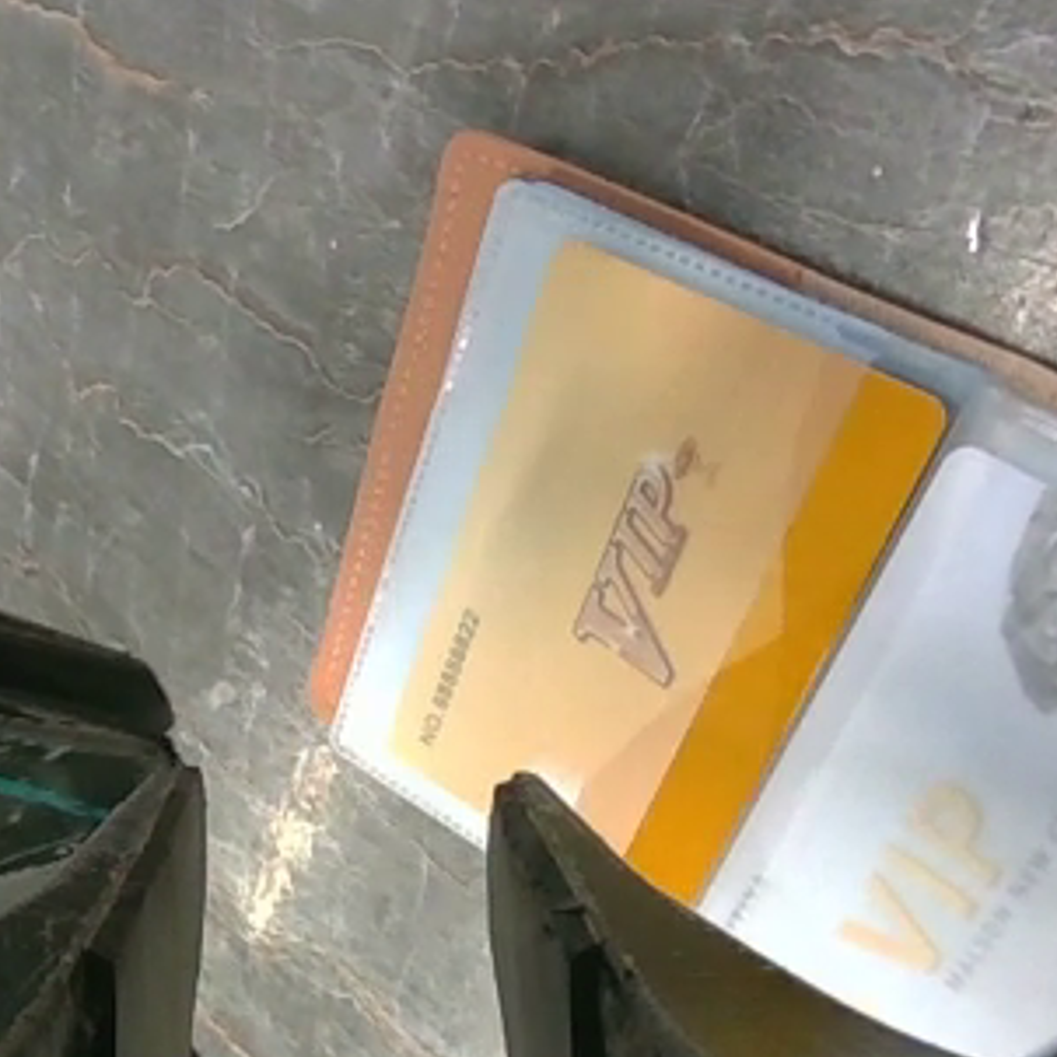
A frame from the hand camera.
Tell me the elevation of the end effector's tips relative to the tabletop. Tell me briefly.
I'd estimate 7.1 cm.
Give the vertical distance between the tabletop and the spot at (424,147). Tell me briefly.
It's 0.0 cm up.
